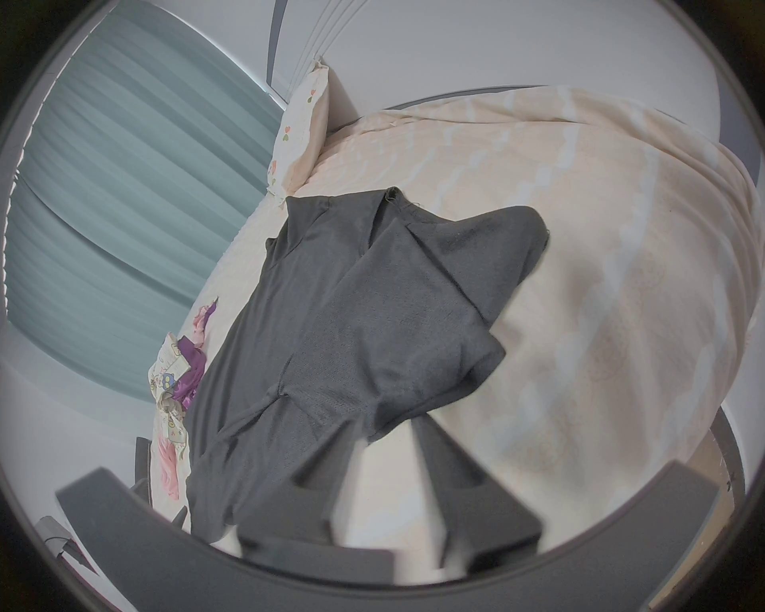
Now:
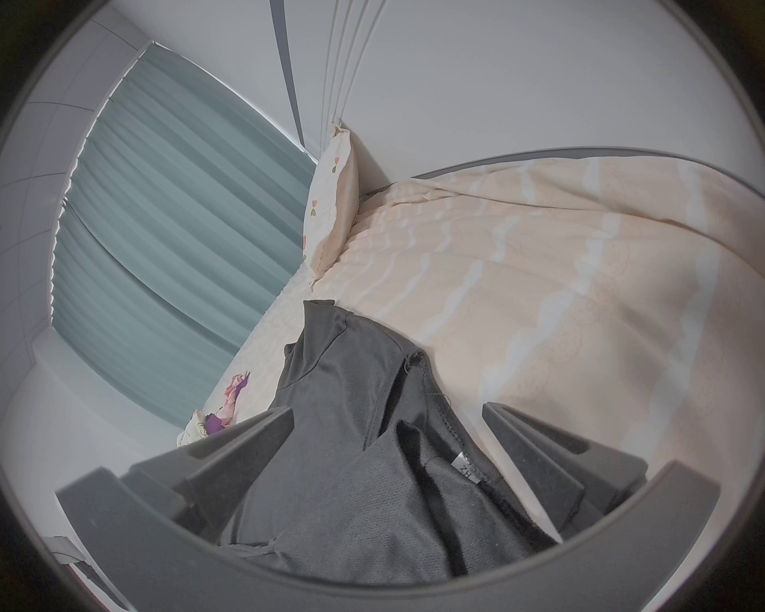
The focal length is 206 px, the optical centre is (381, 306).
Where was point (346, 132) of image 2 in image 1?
[325, 68]
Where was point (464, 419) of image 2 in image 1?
[429, 210]
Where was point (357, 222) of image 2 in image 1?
[324, 152]
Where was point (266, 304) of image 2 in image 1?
[221, 251]
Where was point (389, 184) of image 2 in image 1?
[357, 118]
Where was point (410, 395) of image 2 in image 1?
[390, 214]
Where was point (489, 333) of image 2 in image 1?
[440, 174]
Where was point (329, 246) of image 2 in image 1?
[300, 168]
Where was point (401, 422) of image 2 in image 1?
[387, 220]
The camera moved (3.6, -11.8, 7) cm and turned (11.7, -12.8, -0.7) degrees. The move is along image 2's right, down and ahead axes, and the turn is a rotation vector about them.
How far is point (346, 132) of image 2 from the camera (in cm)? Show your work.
Match in image 1: (325, 68)
Lens distortion: too large to triangulate
Estimated depth ≈ 40.1 cm
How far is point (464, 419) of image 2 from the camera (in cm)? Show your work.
Match in image 1: (429, 210)
Lens distortion: too large to triangulate
Estimated depth ≈ 10.7 cm
